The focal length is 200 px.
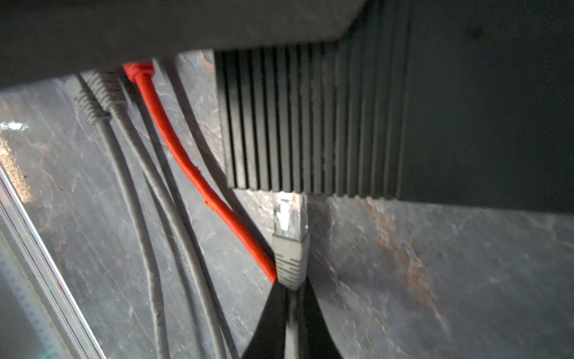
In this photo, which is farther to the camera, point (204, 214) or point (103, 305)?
point (103, 305)

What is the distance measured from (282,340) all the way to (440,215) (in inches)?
2.63

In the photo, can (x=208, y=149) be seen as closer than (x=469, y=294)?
No

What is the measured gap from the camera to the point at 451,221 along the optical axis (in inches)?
2.81

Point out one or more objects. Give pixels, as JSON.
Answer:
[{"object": "clear-tipped grey network plug", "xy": [287, 217]}]

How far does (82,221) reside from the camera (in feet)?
0.519

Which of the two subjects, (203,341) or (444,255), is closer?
(444,255)

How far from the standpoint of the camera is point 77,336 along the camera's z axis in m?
0.214

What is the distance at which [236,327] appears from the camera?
0.122 metres

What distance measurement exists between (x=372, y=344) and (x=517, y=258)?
0.217 ft

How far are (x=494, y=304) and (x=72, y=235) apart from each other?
0.274m

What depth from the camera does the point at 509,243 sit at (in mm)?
67

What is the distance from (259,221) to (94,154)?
125mm

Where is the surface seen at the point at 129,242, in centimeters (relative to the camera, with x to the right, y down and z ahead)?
(-11.3, 4.6, 14.2)

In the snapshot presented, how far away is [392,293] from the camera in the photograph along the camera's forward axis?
0.084 meters

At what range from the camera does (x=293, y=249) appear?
0.078m

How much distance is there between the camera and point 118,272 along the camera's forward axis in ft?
0.514

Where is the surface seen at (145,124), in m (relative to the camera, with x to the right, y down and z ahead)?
(-0.081, -0.025, 0.112)
